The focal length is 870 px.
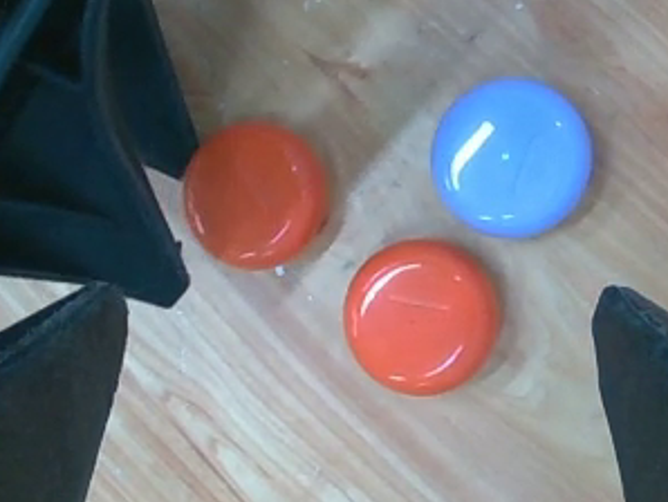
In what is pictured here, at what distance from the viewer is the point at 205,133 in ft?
1.022

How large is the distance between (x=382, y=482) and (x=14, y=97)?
0.561ft

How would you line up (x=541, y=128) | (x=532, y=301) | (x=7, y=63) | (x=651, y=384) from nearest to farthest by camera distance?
(x=651, y=384)
(x=7, y=63)
(x=541, y=128)
(x=532, y=301)

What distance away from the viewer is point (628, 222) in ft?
0.879

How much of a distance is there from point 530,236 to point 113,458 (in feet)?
0.563

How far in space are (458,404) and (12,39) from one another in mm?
177

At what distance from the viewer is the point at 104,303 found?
0.145 meters

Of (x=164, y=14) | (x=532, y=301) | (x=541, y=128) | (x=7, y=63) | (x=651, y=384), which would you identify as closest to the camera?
(x=651, y=384)

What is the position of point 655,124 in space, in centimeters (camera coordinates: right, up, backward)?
(10.1, 3.9, -26.4)

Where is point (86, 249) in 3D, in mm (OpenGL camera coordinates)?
(-67, 1, -242)

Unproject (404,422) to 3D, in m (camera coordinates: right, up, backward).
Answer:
(0.024, -0.057, -0.294)

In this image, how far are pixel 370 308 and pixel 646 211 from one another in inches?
3.60

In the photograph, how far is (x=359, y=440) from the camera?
29.9 cm

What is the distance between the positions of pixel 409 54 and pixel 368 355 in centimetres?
9.9

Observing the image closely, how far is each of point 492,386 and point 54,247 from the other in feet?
0.463

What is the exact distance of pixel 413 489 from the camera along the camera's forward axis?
0.964ft

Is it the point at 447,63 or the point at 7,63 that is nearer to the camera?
the point at 7,63

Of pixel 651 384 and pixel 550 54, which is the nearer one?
pixel 651 384

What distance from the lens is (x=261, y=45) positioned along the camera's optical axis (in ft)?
0.995

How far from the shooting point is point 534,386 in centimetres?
28.0

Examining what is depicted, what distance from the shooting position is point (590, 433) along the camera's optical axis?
275mm

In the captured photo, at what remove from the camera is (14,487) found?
0.371 feet
